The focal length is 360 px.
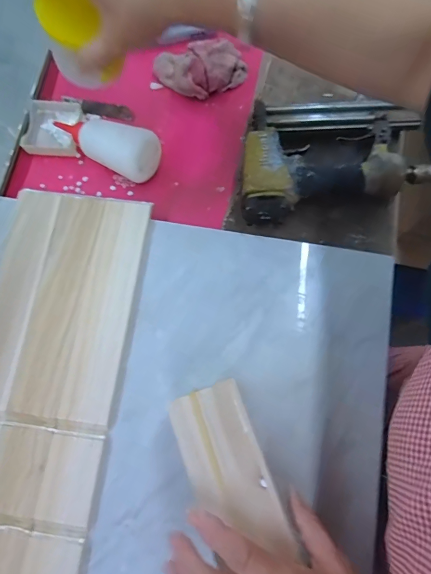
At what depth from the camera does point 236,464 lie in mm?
291

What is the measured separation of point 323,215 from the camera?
460 millimetres

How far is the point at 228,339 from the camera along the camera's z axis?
0.412 metres

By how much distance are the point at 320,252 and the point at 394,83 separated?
0.186 metres

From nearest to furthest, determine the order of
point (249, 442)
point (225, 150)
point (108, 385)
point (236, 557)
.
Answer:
point (236, 557)
point (249, 442)
point (108, 385)
point (225, 150)

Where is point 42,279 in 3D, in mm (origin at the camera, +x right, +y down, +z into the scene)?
(-208, -9, 436)

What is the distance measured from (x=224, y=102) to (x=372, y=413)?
0.456 m

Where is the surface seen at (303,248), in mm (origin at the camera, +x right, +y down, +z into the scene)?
(107, -47, 434)

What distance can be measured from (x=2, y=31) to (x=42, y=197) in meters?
0.281

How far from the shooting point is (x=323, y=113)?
1.527 ft

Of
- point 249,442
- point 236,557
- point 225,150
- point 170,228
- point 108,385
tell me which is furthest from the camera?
point 225,150

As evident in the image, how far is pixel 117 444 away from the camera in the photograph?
15.36 inches

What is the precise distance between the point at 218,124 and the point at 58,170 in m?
0.234

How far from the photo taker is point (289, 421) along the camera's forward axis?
38.4 centimetres

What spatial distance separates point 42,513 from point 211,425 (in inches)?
8.90

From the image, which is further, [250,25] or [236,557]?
[250,25]

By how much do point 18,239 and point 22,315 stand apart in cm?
10.0

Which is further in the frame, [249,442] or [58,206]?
[58,206]

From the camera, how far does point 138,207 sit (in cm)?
45.8

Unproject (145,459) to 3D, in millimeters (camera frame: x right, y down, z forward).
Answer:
(-75, 187, 386)

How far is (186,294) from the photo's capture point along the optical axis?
422 mm

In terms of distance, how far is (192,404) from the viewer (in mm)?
302

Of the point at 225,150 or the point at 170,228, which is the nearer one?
the point at 170,228
